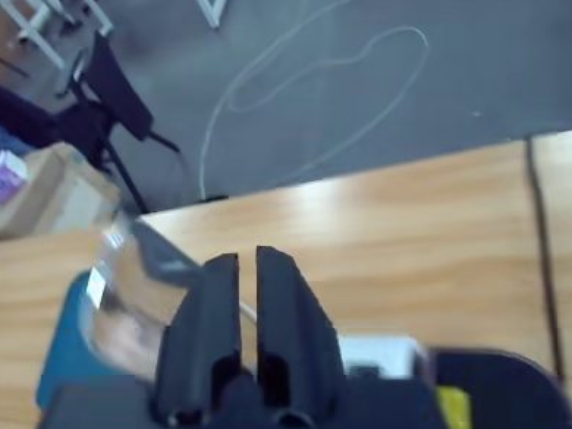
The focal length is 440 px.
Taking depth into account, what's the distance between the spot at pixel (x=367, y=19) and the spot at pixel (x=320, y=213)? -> The spot at pixel (x=320, y=213) lies at a distance from the spot at pixel (x=367, y=19) of about 1.970 meters.
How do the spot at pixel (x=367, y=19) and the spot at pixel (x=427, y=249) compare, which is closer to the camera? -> Of the spot at pixel (x=367, y=19) and the spot at pixel (x=427, y=249), the lower depth value goes to the spot at pixel (x=427, y=249).
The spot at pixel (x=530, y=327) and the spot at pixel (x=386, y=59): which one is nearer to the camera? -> Measured from the camera, the closer of the spot at pixel (x=530, y=327) and the spot at pixel (x=386, y=59) is the spot at pixel (x=530, y=327).
